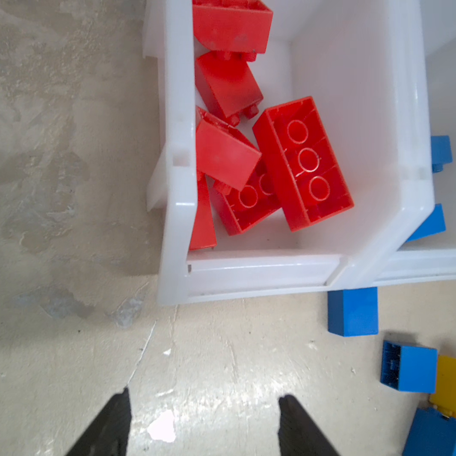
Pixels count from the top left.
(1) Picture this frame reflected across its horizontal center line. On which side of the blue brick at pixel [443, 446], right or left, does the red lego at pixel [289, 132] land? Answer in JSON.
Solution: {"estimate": "left"}
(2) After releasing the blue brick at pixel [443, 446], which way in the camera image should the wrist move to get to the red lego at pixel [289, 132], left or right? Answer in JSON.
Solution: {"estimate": "left"}
